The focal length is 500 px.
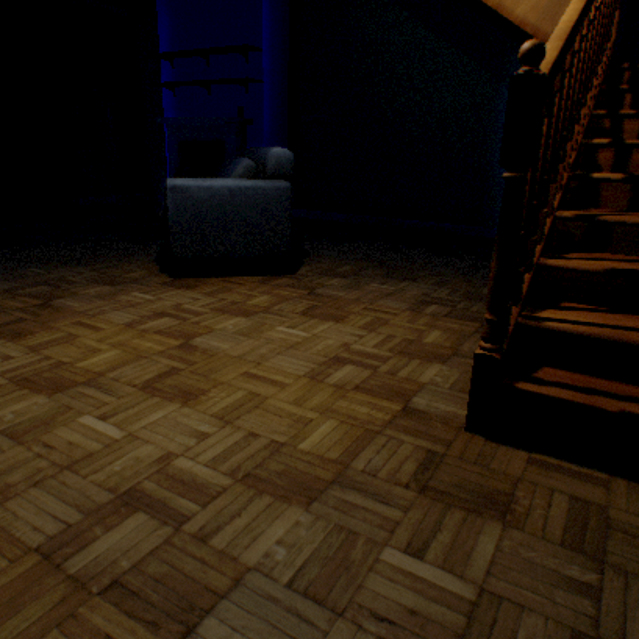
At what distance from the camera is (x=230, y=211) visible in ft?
12.5

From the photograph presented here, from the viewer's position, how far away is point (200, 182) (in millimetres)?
3734

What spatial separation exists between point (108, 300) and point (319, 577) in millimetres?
2655

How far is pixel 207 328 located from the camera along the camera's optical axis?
9.44 ft

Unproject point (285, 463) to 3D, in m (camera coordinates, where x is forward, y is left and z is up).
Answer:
(1.67, 0.11, -0.48)

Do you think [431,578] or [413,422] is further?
[413,422]

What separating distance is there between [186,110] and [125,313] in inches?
224

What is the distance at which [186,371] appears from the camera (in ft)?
7.64

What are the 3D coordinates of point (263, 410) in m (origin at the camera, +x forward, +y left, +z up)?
(2.00, 0.22, -0.36)

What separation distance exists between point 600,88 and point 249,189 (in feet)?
8.41

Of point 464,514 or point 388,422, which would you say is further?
point 388,422

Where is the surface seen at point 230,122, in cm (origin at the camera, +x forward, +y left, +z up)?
(694, 124, 274)

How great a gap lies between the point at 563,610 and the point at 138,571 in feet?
3.30

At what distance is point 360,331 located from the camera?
289 centimetres

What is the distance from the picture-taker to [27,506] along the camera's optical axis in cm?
144

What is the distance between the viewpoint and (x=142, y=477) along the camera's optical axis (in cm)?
158

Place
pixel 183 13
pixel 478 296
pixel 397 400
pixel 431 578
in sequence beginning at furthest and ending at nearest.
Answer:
1. pixel 183 13
2. pixel 478 296
3. pixel 397 400
4. pixel 431 578

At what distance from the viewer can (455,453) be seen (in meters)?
1.74

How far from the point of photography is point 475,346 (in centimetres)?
273

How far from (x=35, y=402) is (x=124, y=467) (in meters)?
0.66

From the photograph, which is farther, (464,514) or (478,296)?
(478,296)

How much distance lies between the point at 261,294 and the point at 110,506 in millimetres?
2267

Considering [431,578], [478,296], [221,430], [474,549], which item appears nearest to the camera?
[431,578]
